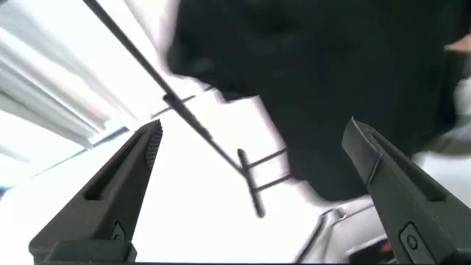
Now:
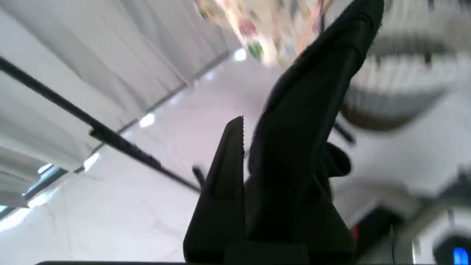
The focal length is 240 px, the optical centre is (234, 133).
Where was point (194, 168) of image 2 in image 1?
[239, 151]
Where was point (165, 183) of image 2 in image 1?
[209, 158]
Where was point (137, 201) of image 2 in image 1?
[181, 168]
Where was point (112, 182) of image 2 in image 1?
[163, 147]
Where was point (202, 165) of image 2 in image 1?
[246, 149]
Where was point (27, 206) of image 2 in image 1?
[93, 152]
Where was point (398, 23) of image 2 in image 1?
out of view
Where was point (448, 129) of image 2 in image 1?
out of view
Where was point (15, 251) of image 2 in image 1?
[80, 185]
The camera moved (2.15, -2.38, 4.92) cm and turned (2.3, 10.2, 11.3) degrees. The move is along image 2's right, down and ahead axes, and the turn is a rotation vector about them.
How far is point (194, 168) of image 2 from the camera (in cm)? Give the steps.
Same point in image 1: (239, 151)
Lens distortion: small
Corrected for the turn = (239, 151) rotated by (-2.3, -10.2, -11.3) degrees = (201, 164)
Parallax in x = 201 - 194 = 7 px, too small to triangulate
Depth by eye ≈ 133.0 cm
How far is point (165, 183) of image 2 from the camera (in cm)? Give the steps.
Same point in image 1: (209, 158)
Lens distortion: small
Corrected for the turn = (209, 158) rotated by (-2.3, -10.2, -11.3) degrees = (171, 178)
Parallax in x = 171 - 165 = 6 px, too small to triangulate
Depth by eye ≈ 135.0 cm
